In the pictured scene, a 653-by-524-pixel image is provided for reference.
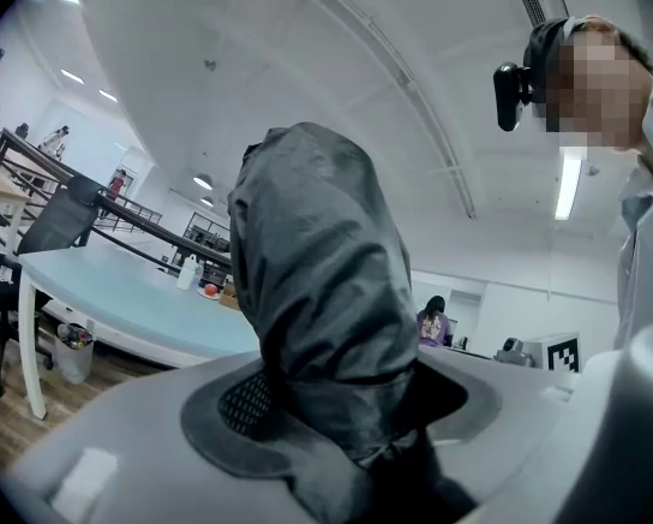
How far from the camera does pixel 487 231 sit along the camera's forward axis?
2716mm

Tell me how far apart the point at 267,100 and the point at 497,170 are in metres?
4.063

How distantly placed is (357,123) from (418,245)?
2852 mm

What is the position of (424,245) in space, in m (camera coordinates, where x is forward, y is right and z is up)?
(3.711, 2.200, 0.370)

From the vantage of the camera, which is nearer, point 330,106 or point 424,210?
point 330,106

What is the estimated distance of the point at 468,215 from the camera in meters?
3.046

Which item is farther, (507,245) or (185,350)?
(507,245)

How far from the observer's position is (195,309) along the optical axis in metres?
0.807

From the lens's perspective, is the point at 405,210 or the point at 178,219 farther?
the point at 178,219

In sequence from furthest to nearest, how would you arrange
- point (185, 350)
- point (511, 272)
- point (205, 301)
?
point (511, 272) → point (205, 301) → point (185, 350)

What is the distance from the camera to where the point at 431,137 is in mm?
1998

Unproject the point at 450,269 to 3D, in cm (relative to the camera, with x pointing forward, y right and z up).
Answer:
(310.0, 245.7, -16.0)

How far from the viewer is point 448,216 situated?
3.440m

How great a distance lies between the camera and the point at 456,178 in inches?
95.04

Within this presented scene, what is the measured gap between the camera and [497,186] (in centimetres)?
215.1

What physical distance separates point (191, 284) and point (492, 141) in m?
3.606

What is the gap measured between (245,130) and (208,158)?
2118mm

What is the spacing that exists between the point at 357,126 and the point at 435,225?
2671 millimetres

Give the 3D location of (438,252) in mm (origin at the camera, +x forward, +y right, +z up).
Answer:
(3404, 2376, 192)

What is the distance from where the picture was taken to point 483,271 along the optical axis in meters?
2.611

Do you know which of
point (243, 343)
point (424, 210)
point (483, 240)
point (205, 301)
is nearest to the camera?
point (243, 343)

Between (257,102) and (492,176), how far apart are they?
431.8 centimetres

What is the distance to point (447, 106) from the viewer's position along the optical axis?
1506 millimetres
